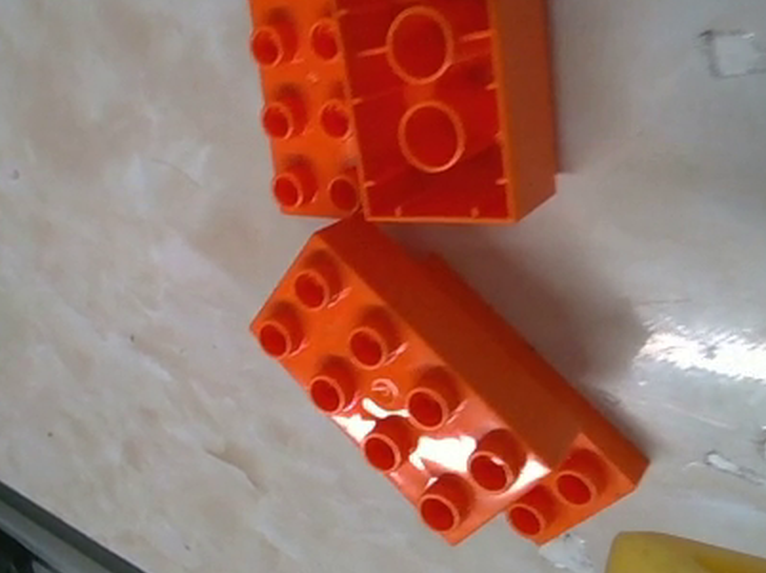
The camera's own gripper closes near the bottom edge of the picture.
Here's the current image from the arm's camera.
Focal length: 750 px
I need to line up with the orange lego seen at (x=448, y=402). How far sideways? Report lengths in cm. right: 3.1 centimeters
how far do I still have to push forward to be even with the orange lego seen at (x=448, y=402)
Report lengths in cm. 4.7 centimeters
